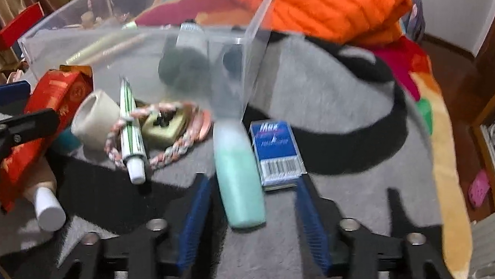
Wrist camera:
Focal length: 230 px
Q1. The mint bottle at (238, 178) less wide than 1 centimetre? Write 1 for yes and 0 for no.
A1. 0

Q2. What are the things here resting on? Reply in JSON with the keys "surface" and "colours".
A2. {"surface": "patterned fabric", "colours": ["grey", "black"]}

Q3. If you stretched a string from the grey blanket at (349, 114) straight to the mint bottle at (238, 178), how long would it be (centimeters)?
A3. 10.9

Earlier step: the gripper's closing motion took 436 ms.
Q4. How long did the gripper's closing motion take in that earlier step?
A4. The gripper's closing motion took 436 ms.

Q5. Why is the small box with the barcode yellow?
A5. The small box with the barcode is actually blue and white, not yellow.

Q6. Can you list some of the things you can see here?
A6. Clear plastic bin, bottle, small box, tube, braided rope ring, red packet, orange fabric

